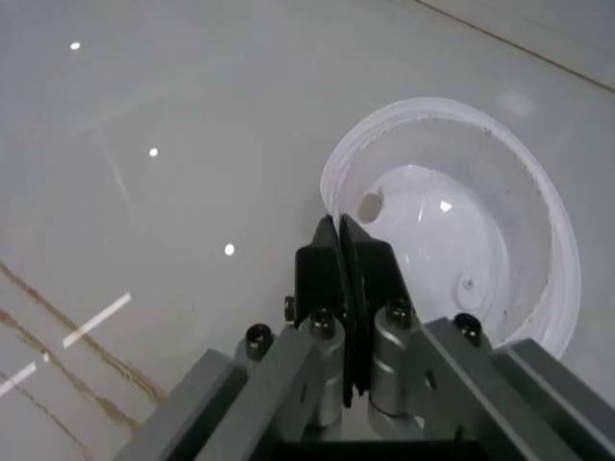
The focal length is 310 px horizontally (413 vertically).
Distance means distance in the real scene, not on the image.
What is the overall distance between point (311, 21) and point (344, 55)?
1.86 inches

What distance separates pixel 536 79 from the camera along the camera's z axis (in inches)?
8.87

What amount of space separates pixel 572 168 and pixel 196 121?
0.222 metres

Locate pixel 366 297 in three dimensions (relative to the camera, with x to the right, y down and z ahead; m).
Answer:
(0.019, 0.015, 0.099)

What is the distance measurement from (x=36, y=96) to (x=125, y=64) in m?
0.055

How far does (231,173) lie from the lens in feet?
0.549

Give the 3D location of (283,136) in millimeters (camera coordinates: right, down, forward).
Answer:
(-13, -43, 183)

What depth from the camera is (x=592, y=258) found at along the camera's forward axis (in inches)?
5.77

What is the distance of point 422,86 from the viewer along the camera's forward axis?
8.43 inches

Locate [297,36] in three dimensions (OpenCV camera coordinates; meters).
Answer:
(-0.007, -0.116, 0.243)

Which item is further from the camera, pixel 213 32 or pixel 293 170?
pixel 213 32

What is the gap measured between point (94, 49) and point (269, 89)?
5.32 inches

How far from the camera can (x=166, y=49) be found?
0.227 m

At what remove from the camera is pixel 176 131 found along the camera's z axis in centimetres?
18.3

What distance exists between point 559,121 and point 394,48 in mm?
117

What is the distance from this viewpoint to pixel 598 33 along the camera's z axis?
0.265 m

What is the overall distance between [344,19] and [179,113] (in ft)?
0.504

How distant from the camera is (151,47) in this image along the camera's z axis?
0.229 meters

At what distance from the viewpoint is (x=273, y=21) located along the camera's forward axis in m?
0.255
